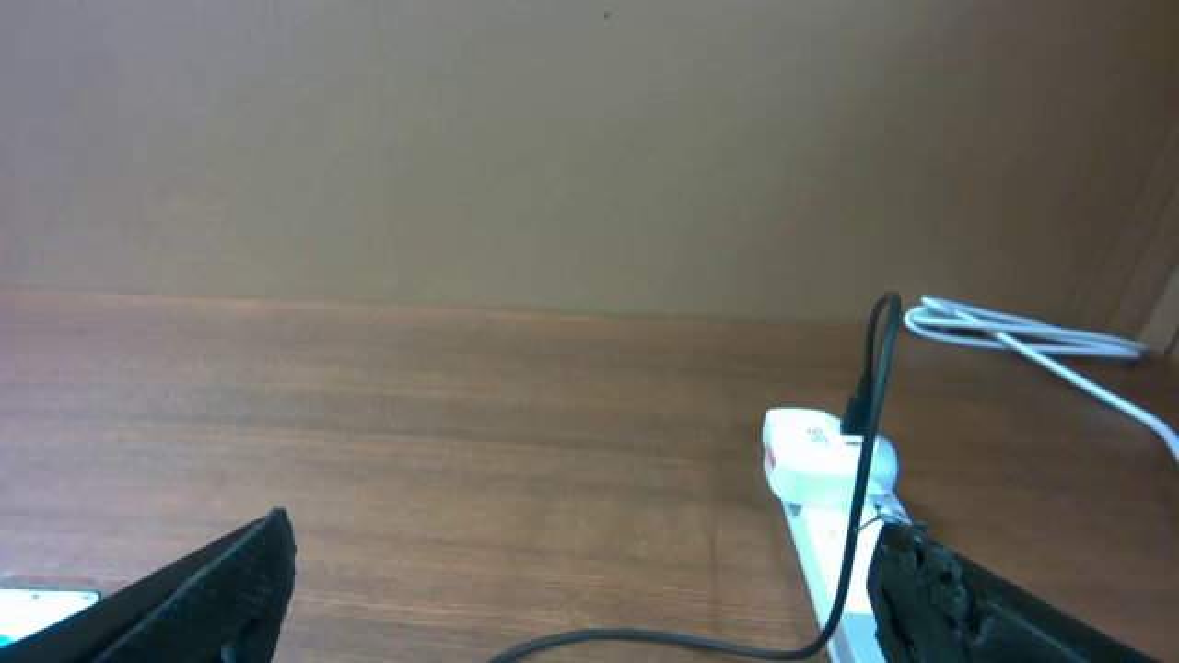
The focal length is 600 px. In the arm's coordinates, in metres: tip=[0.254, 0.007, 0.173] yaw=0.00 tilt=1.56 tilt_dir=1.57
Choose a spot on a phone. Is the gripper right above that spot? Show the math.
Phone: at (34, 608)
Spot straight below the gripper: below the image
Offset right in the image ≈ -0.268 m
Offset up in the image ≈ 0.135 m
Image right, in the arm's axes = (cos(yaw), sin(yaw)) = (cos(0.00), sin(0.00)) = (1.000, 0.000)
Image up, in the arm's axes = (-sin(yaw), cos(yaw)) = (0.000, 1.000)
Move = offset right × image right + offset up × image up = -0.268 × (1.000, 0.000) + 0.135 × (0.000, 1.000) = (-0.268, 0.135) m
Goal = tip + move = (0.254, 0.007) + (-0.268, 0.135) = (-0.014, 0.142) m
Length of the move = √((-0.268)² + 0.135²) = 0.300 m
Lined up (within 0.02 m)? 0.300 ≥ 0.02, so no
